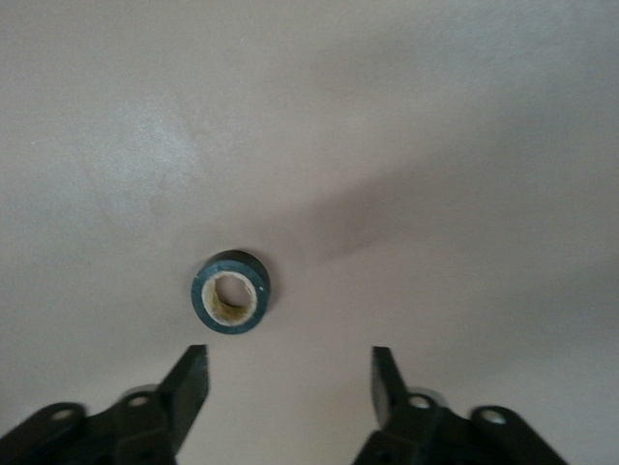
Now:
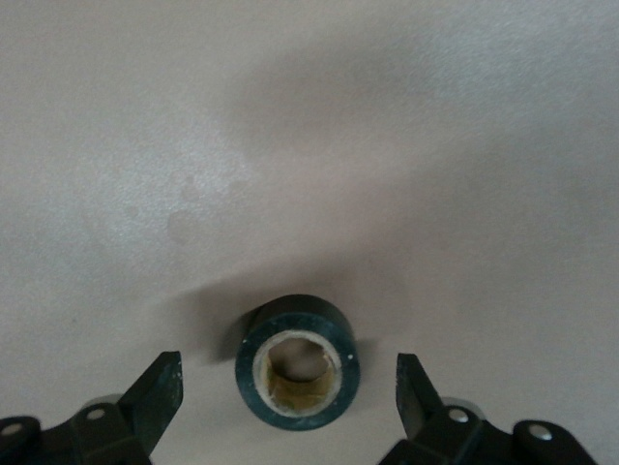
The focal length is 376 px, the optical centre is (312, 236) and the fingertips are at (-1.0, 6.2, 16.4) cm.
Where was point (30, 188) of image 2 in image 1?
[58, 175]
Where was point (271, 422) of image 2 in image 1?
[213, 328]
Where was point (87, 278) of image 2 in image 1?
[98, 236]
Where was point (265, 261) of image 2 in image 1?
[212, 228]
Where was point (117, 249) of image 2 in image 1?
[117, 218]
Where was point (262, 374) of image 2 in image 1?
[208, 298]
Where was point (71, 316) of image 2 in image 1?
[87, 260]
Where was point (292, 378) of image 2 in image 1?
[226, 300]
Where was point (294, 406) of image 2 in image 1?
[228, 318]
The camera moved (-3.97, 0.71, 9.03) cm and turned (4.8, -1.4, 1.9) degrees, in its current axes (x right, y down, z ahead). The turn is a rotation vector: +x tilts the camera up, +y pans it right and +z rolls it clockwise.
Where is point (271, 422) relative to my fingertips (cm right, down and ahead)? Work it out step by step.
Same point in image 1: (213, 328)
Lens distortion: small
With the camera's turn undone = (213, 328) rotated by (-4.8, 1.4, -1.9) degrees = (224, 365)
Disparity in y = 365 - 422 = -57 px
Pixels from centre = 365 - 236 = 129 px
Depth = (focal length * move down - pixels from centre * move ahead) / disparity = (376 * 0.71 - 129 * 9.03) / (-57) = (266.96 - 1164.87) / (-57) = -897.91 / (-57) = 15.8 cm
Right of the camera = (x - centre x) * depth / focal length = (271 - 312) * 15.8 / 376 = -1.7 cm
Down from the camera = (y - centre y) * depth / focal length = (422 - 236) * 15.8 / 376 = 7.8 cm
Offset = (right, down, depth) - fingertips = (-1.7, 7.8, 15.8) - (-1.0, 6.2, 16.4) = (-0.7, 1.6, -0.6) cm
Between the fingers? maybe
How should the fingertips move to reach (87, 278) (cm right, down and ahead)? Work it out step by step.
Same point in image 1: (98, 236)
Lens distortion: small, but there's too little parallax to triangulate reliably
Depth ~ 15.8 cm
Right of the camera = (x - centre x) * depth / focal length = (87 - 312) * 15.8 / 376 = -9.5 cm
Down from the camera = (y - centre y) * depth / focal length = (278 - 236) * 15.8 / 376 = 1.8 cm
Offset = (right, down, depth) - fingertips = (-9.5, 1.8, 15.8) - (-1.0, 6.2, 16.4) = (-8.5, -4.4, -0.6) cm
Between the fingers? no
